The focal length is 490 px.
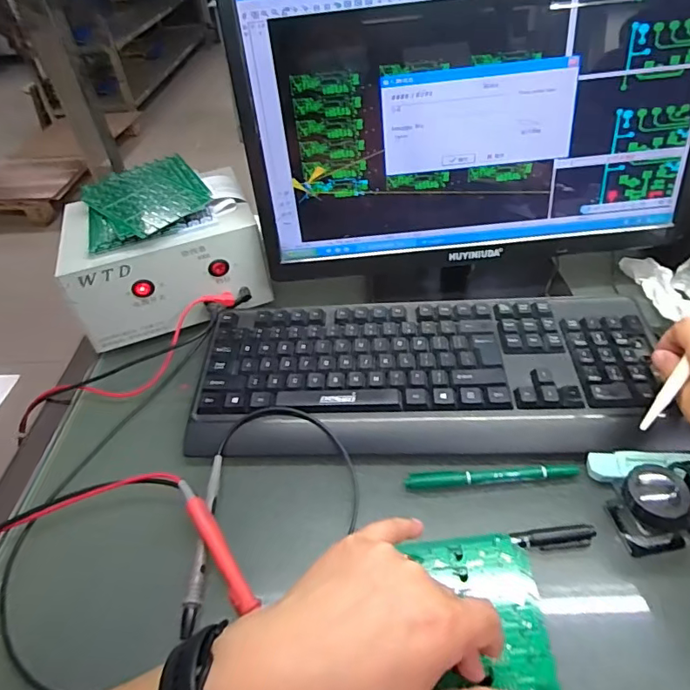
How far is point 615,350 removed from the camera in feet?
1.528

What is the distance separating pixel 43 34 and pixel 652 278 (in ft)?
2.373

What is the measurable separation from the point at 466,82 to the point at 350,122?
111 millimetres

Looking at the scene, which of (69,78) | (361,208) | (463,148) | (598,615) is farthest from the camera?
(361,208)

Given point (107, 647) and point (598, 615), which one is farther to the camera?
point (107, 647)

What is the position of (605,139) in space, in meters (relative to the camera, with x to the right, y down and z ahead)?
(0.250, -0.199, 0.448)

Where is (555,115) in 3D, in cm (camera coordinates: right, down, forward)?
(19.6, -21.7, 43.3)

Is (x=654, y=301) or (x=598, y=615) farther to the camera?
(x=654, y=301)

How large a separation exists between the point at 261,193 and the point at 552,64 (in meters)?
0.294

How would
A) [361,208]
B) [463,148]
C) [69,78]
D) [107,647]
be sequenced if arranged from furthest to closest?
[361,208] > [69,78] > [463,148] > [107,647]

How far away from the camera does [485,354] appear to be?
476 mm

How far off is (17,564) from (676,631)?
479 millimetres

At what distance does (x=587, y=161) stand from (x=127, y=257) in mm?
470

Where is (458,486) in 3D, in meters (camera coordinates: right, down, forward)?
(0.092, 0.110, 0.429)

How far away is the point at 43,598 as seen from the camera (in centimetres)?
41.7

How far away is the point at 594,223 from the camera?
0.504 metres

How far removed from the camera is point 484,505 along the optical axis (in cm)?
42.0

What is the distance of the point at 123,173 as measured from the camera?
57.4cm

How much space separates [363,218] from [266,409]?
42.6 cm

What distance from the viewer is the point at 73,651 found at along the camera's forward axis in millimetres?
406

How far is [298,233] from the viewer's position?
1.667ft

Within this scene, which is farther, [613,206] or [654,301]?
[654,301]

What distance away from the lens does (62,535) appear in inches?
17.18
